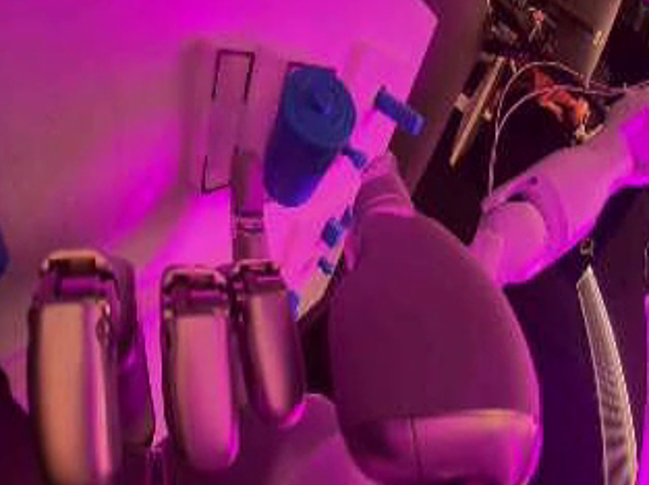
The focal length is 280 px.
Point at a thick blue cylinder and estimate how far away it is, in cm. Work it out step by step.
Location: (316, 115)
Edges: (274, 128), (342, 146)
Size in the image = √((342 − 274)² + (146 − 128)²) = 70 px
Physical size ≈ 3.3 cm
Depth = focal length × physical size / size in the image = 280 × 3.3 / 70 = 13.2 cm
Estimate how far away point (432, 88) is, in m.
0.372
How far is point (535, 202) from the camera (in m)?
0.308
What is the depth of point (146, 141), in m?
0.099
